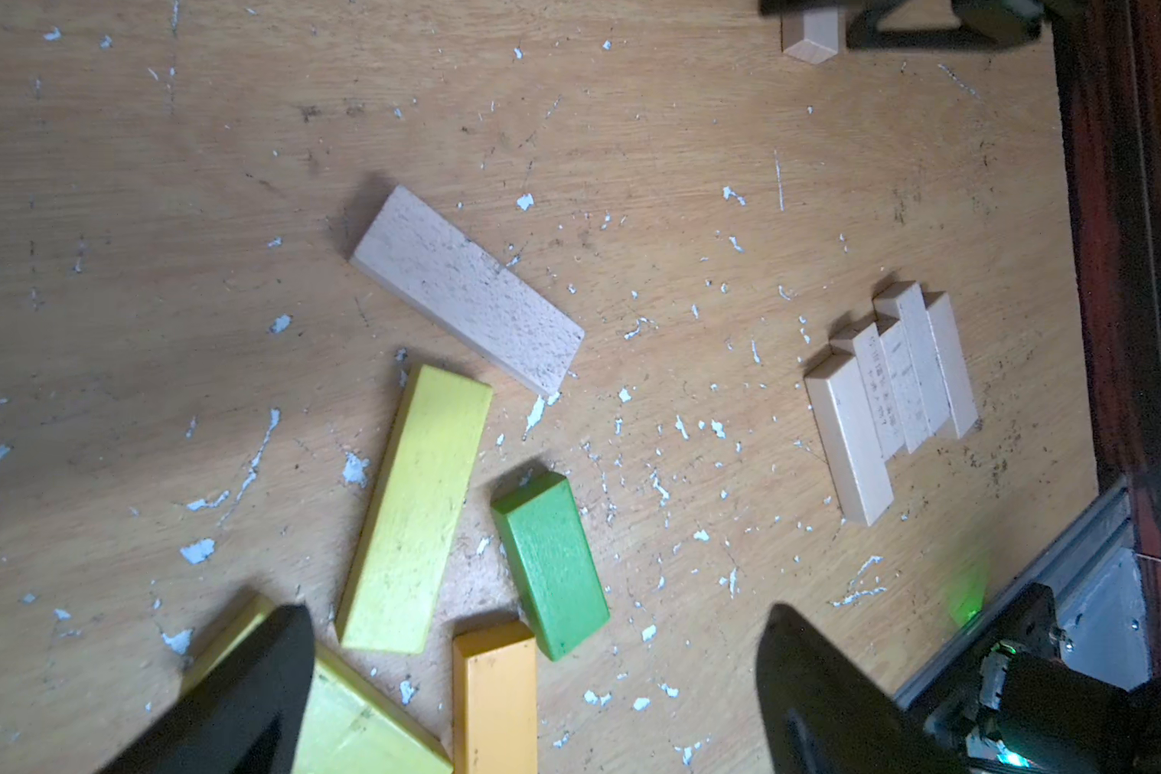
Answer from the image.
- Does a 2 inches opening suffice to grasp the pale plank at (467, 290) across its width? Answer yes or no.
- Yes.
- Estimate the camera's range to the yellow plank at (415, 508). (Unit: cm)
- Roughly 17.6 centimeters.
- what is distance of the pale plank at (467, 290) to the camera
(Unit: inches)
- 7.4 inches from the camera.
